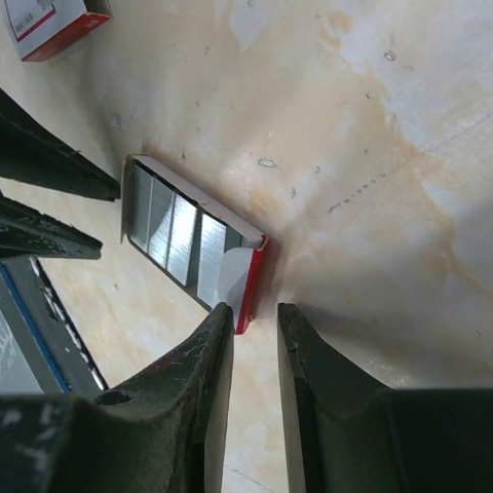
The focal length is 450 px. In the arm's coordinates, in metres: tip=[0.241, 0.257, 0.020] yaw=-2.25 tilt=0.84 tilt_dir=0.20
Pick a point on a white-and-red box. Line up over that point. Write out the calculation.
White-and-red box: pixel (49, 23)
Where the gripper would land: (274, 301)
Gap right in the image: about -0.108 m
Gap up in the image: about 0.093 m
Image right, in the arm's axes = (cos(yaw), sin(yaw)) = (cos(-2.25), sin(-2.25)) = (-0.628, -0.778)
Image up, in the arm's axes = (-sin(yaw), cos(yaw)) = (0.778, -0.628)
Move = gap right * image right + gap up * image up = -0.108 * (-0.628, -0.778) + 0.093 * (0.778, -0.628) = (0.140, 0.026) m
Goal = tip + move = (0.241, 0.257) + (0.140, 0.026) = (0.381, 0.283) m
Length of the move = sqrt(0.140^2 + 0.026^2) = 0.142 m
Lined up before the move (within 0.02 m)? 0.142 >= 0.02, so no
